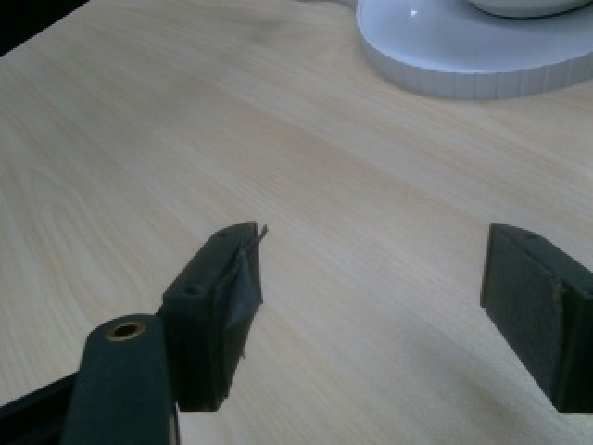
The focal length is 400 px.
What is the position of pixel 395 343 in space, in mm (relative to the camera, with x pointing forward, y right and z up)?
(143, 36, -44)

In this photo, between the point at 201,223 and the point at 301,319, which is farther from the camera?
the point at 201,223

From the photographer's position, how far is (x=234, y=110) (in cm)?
25.6

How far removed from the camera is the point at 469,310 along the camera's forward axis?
5.54 inches

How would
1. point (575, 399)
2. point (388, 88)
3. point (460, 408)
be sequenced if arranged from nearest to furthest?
point (575, 399) → point (460, 408) → point (388, 88)

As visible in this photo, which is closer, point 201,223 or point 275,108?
point 201,223

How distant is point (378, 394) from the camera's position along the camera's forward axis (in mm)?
136

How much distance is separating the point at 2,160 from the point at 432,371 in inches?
13.06

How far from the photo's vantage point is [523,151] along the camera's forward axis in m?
0.169

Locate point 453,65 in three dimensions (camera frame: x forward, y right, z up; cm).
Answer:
(19.5, 7.9, 7.9)

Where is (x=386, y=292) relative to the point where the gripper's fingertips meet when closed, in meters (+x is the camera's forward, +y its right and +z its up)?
(0.045, 0.016, -0.021)

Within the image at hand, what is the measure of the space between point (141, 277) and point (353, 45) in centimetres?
18.5

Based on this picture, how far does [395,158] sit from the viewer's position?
0.629 feet

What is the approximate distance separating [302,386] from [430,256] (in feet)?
0.229

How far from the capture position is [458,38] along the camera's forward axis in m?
0.206

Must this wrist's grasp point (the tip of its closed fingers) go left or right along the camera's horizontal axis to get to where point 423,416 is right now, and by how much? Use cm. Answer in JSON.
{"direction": "right", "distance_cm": 2.2}

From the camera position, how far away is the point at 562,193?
0.152 metres

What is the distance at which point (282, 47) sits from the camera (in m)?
0.280

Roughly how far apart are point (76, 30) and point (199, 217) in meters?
0.323

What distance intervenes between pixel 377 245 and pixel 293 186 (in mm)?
57

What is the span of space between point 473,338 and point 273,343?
75mm

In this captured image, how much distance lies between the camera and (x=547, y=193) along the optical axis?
0.155m

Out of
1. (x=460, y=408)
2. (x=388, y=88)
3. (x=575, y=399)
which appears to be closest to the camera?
(x=575, y=399)

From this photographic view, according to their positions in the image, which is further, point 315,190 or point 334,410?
point 315,190

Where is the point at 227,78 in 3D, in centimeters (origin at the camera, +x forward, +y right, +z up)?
(27.9, -4.6, 9.8)

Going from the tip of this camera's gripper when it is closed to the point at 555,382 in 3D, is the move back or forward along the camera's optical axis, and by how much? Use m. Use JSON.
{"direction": "back", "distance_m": 0.042}

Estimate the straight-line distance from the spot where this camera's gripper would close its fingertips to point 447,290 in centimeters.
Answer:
5.6
